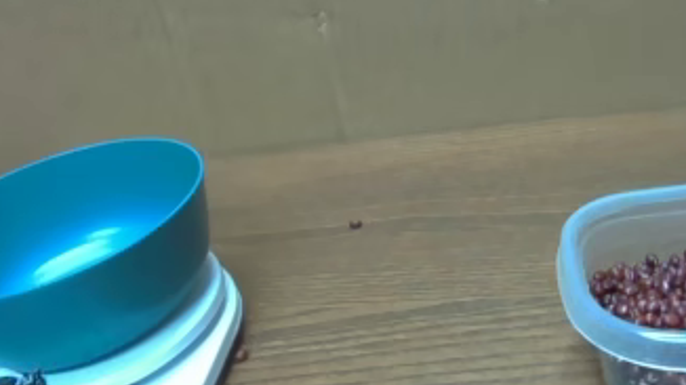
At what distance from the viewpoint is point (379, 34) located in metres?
0.598

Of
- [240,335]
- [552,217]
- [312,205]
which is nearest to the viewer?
[240,335]

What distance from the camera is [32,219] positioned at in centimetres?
45.1

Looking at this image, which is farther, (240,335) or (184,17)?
(184,17)

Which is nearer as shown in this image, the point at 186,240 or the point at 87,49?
the point at 186,240

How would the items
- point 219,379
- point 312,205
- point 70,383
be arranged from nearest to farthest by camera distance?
point 70,383
point 219,379
point 312,205

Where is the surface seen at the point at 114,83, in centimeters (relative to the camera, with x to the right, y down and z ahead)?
(-22.1, -10.7, 67.6)

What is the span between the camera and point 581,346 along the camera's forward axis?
13.77 inches

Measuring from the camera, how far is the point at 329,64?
62.1cm

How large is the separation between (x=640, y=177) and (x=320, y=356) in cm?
26.6

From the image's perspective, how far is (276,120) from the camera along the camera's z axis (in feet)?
2.163

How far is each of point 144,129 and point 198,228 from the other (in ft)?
1.137

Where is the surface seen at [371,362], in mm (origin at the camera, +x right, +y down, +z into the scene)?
(16, 92, 374)

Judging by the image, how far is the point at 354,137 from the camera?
0.649 m

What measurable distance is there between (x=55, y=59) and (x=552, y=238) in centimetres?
50.5

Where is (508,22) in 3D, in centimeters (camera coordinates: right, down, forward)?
(14.1, -14.5, 56.9)

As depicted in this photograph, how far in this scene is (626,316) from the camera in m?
0.304

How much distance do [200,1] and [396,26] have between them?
17.9 cm

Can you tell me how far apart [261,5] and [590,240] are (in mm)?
393

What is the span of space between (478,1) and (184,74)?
0.285m

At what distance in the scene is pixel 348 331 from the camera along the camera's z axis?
402mm

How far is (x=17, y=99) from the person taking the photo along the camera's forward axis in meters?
0.709

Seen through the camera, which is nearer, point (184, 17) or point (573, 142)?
point (573, 142)
